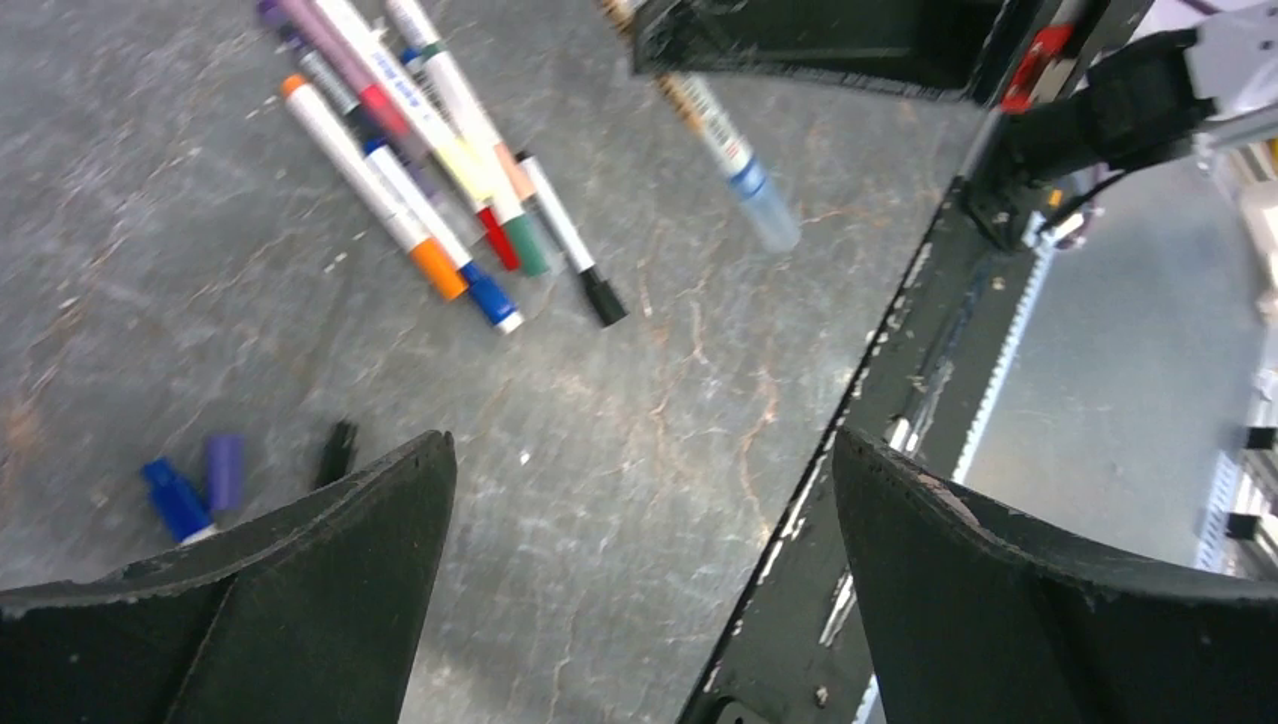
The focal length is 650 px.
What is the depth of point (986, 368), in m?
0.519
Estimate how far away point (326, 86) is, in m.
0.304
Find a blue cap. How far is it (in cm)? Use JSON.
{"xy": [175, 498], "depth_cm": 25.8}
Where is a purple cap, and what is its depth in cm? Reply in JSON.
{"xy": [223, 445], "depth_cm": 27.0}
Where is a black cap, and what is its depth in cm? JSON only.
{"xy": [609, 309], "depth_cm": 35.9}
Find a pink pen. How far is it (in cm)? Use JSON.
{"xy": [317, 30], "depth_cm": 30.2}
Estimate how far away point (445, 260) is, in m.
0.319
